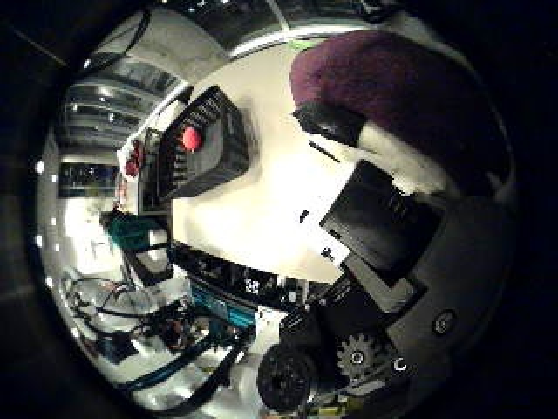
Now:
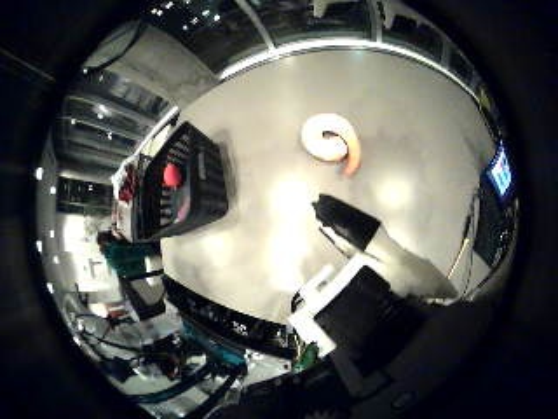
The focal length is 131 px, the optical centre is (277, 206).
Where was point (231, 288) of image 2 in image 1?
[246, 244]
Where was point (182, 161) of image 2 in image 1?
[201, 125]
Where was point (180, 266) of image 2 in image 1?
[193, 227]
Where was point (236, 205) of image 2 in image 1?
[257, 163]
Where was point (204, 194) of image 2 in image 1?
[233, 148]
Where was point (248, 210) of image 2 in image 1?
[269, 167]
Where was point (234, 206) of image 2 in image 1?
[255, 165]
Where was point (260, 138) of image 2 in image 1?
[283, 105]
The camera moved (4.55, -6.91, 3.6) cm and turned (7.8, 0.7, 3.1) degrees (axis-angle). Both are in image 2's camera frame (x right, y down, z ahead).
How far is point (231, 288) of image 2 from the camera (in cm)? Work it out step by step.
In image 1: (246, 244)
Lens distortion: too large to triangulate
Depth ≈ 34.3 cm
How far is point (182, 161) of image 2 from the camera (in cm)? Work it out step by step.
In image 1: (201, 125)
Lens distortion: too large to triangulate
Depth ≈ 43.5 cm
